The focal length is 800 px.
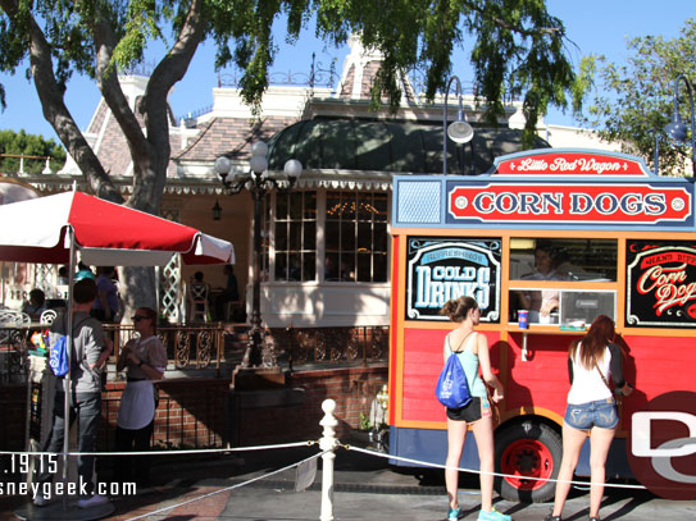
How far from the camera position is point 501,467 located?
7.29 meters

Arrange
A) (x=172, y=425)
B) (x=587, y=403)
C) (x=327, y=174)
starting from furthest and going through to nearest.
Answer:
(x=327, y=174) → (x=172, y=425) → (x=587, y=403)

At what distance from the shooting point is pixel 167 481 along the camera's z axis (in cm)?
806

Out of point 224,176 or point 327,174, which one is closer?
point 224,176

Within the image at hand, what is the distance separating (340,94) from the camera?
63.3ft

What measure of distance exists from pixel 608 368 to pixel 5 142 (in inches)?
2266

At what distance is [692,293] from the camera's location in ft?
23.5

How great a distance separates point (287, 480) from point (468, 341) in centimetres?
277

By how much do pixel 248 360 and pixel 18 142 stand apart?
170 feet

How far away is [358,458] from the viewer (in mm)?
9398

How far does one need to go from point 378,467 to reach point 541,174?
3.72m

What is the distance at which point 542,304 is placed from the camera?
7.39m

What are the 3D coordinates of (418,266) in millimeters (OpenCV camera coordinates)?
(656, 60, 7476)

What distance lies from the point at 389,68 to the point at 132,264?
249 inches

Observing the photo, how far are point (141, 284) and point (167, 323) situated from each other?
192 cm

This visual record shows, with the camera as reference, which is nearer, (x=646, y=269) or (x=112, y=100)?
(x=646, y=269)

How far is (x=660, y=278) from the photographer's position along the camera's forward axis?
7.16 metres

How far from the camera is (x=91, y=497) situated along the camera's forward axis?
22.3ft

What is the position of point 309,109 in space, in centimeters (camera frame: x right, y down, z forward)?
(-82, -322, 1717)

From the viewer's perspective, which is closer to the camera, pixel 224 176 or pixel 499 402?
pixel 499 402

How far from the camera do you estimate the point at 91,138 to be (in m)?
34.4

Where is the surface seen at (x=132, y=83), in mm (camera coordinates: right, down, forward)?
(-9498, -7804, 35632)

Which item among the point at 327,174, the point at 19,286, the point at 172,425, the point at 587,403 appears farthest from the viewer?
the point at 19,286
